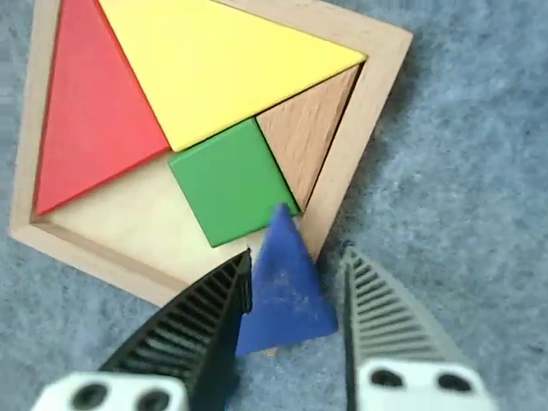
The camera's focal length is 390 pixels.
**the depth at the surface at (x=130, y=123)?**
13.4 centimeters.

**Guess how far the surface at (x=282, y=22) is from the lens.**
11.4 centimeters.

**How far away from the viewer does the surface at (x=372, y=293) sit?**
10.2 centimeters.

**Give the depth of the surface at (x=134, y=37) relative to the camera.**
12.6 centimeters.

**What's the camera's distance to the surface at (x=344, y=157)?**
12.2 centimeters.

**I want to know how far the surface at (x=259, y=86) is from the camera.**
12.0 centimeters.

